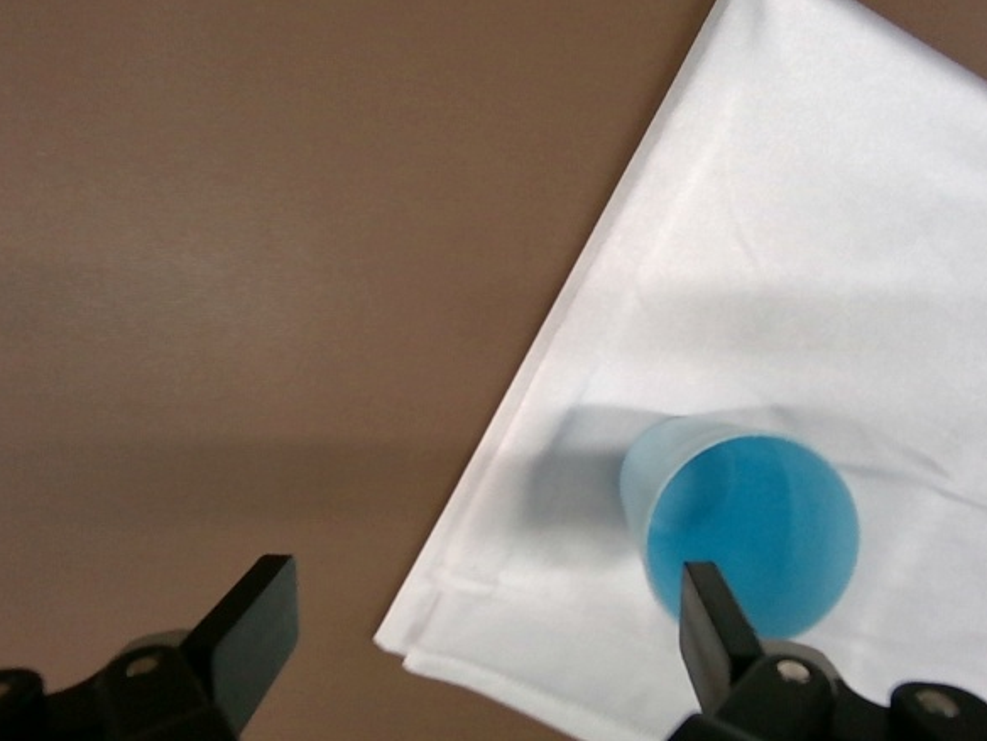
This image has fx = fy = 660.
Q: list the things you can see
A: A blue cup, a folded white cloth, a brown surface and two dark gripper fingers.
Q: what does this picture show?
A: It shows a robot gripper above a blue cup that rests on a white cloth on a brown surface.
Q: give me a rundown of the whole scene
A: A wrist camera looks down at a plain brown surface with a folded white cloth covering much of the right side. A blue cup sits on the cloth with its open end facing the camera. Two black gripper fingers come in from the bottom edge, and the right one overlaps the cup in view.
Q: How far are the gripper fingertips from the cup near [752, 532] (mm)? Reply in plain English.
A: Measured from the fingertips, the cup near [752, 532] is 159mm away.
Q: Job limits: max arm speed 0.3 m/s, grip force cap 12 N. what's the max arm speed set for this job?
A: The max arm speed is 0.3 m/s.
